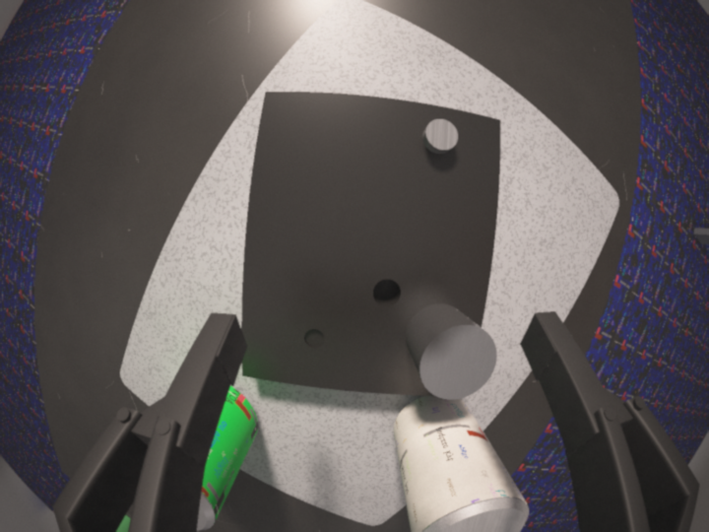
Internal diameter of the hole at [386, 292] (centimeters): 1.8
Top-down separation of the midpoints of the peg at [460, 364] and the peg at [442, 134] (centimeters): 12.9
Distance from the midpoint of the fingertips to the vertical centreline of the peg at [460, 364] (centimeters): 5.3
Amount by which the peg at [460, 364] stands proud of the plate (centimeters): 4.7
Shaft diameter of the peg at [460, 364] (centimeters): 4.3
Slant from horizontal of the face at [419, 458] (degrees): 90
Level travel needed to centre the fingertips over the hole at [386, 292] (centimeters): 0.8
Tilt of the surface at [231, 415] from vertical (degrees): 0
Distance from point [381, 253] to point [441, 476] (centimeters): 13.7
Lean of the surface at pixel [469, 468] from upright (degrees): 0
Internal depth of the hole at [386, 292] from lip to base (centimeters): 1.9
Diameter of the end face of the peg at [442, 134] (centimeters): 2.1
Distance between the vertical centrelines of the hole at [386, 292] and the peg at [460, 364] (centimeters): 4.5
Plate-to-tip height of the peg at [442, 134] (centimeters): 1.0
